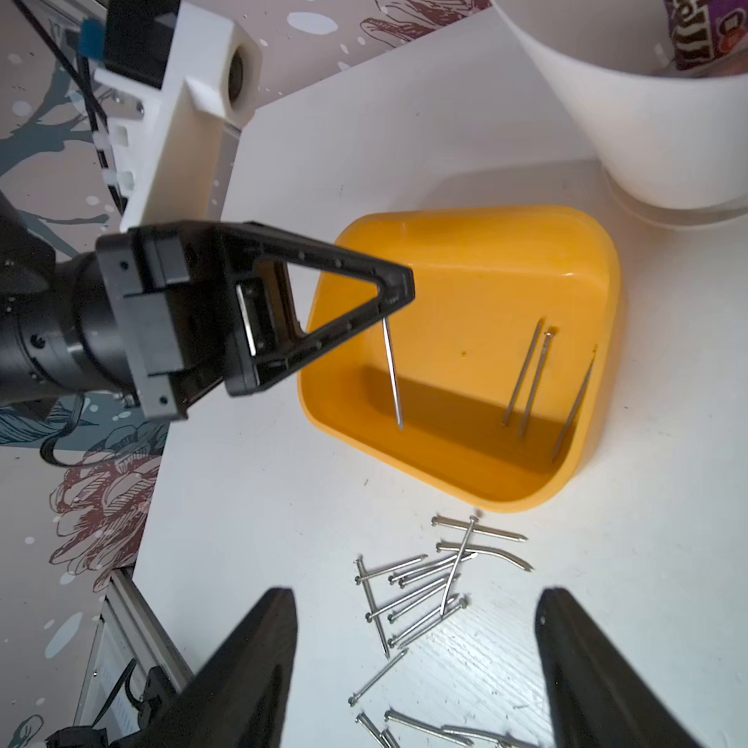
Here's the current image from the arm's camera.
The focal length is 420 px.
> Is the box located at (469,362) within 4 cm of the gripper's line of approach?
no
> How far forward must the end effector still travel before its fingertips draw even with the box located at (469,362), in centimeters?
23.4
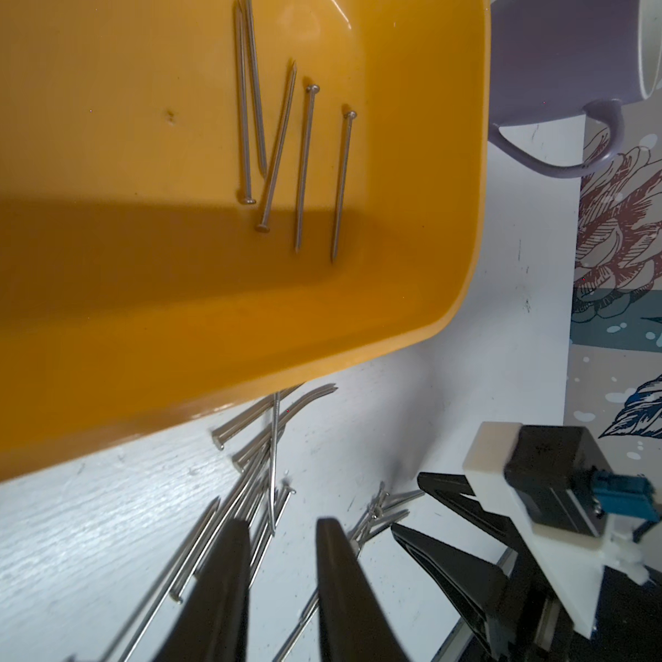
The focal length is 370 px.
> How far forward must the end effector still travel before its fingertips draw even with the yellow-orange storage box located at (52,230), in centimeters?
5.4
